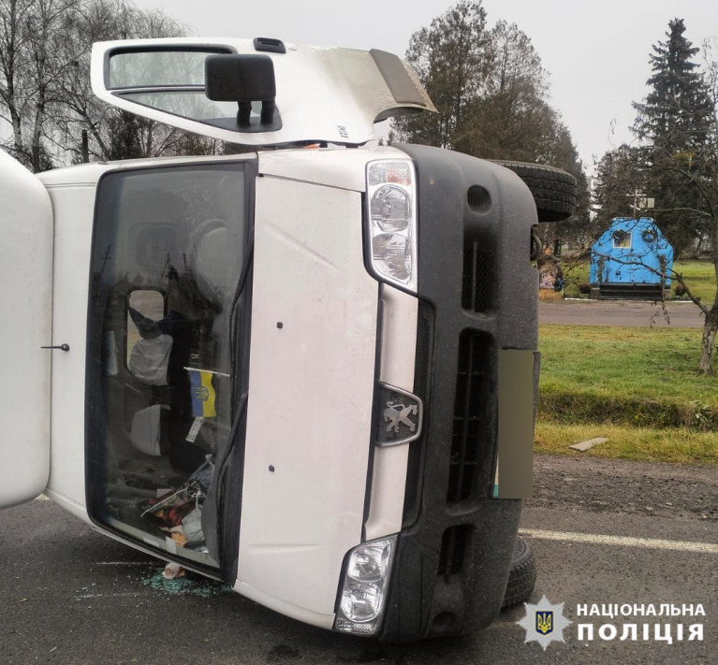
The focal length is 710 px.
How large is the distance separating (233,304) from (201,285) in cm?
22

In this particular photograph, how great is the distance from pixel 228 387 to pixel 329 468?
538 mm

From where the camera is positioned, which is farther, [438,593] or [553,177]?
[553,177]

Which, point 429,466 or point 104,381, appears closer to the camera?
point 429,466

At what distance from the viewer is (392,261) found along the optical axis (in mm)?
2373

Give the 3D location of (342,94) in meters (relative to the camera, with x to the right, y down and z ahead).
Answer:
(-0.08, -1.13, 3.42)

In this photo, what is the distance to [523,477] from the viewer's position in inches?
99.4

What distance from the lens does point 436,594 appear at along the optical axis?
2490 millimetres

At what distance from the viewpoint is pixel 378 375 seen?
2350 millimetres

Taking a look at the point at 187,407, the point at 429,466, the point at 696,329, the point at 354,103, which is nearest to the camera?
the point at 429,466

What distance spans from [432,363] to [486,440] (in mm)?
366

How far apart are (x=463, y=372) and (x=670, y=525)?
2.27m

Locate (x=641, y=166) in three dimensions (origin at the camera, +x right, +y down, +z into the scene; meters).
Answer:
(4.15, -2.45, 10.46)

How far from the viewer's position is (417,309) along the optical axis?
2372 mm

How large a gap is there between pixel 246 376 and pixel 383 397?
0.54 metres

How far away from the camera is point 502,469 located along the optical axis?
2516 millimetres

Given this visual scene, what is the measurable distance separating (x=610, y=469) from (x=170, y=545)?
3436 mm

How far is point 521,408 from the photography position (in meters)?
2.53

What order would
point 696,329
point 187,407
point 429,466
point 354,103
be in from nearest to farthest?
point 429,466
point 187,407
point 354,103
point 696,329

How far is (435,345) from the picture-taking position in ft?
7.82

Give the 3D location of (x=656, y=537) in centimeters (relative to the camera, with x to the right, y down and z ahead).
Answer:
(160, 110, 379)

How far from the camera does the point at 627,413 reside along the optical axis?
7645mm

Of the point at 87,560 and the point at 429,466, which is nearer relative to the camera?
the point at 429,466
